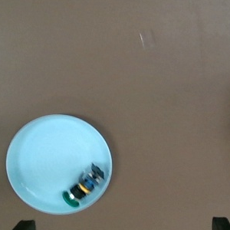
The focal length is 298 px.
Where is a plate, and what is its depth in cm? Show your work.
Position in the image: (42, 155)
Endpoints: (6, 164), (112, 164)
Span in the image = 112 - 6 = 106 px
Actual span ≈ 18.7 cm
Distance = focal length * actual span / span in the image = 298 * 18.7 / 106 = 52.6 cm
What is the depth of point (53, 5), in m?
0.504
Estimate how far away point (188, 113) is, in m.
0.560
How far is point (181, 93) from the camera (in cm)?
55.2
